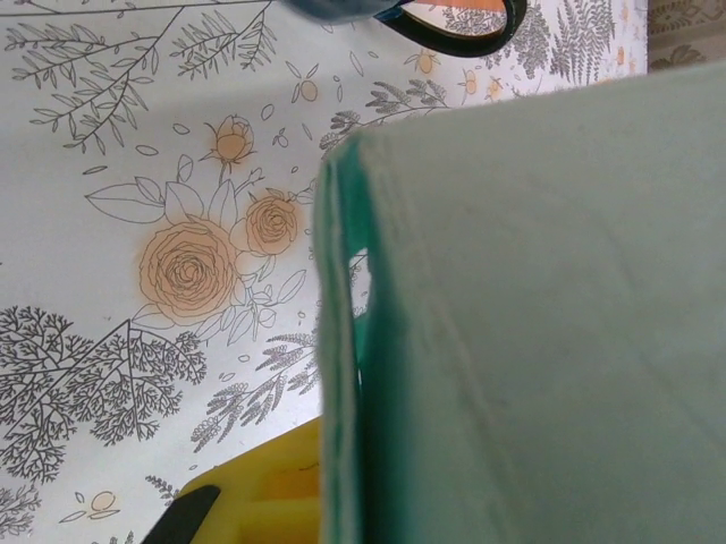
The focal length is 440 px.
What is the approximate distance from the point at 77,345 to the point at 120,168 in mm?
63

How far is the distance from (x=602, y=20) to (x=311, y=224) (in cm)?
40.6

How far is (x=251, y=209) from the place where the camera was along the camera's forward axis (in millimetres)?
191

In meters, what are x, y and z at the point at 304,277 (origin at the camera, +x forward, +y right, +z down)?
(0.215, -0.030, 0.002)

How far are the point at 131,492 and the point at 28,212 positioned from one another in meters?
0.109

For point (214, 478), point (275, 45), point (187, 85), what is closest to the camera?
point (214, 478)

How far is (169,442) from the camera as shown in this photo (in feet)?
0.582

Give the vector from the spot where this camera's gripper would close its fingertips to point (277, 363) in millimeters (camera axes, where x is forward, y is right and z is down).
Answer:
(116, -44, 9)

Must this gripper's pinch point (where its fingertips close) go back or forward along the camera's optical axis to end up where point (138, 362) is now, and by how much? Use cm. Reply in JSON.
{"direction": "forward", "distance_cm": 7.2}

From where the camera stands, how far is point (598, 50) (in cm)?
43.0

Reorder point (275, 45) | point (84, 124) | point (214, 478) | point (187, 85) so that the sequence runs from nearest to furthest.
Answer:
point (214, 478) < point (84, 124) < point (187, 85) < point (275, 45)

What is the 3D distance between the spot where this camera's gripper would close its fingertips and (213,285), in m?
0.115

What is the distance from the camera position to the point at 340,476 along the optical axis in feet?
0.216

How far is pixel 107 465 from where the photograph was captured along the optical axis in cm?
16.2

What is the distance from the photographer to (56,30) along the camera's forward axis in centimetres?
13.8

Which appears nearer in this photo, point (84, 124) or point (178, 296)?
point (84, 124)

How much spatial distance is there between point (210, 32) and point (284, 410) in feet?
0.553

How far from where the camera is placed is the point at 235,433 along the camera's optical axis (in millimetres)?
198

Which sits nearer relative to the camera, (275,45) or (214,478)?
(214,478)

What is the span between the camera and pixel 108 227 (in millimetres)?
154

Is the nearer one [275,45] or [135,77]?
[135,77]

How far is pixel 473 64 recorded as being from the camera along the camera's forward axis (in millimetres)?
292

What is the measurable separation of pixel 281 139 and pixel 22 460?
153 mm

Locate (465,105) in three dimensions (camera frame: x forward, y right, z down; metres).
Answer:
(0.290, 0.065, -0.110)

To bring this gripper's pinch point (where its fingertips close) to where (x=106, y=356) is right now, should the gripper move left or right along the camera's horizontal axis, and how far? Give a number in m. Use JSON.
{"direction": "left", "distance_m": 0.096}

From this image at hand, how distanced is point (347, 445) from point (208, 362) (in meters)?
0.127

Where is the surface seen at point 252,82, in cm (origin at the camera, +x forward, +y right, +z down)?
(18.5, -4.8, -8.0)
